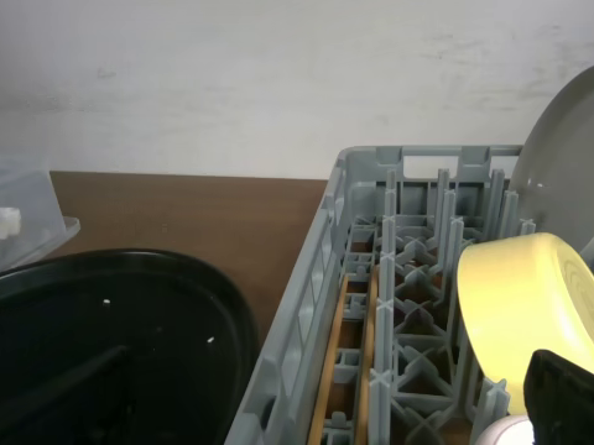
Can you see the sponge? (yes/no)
No.
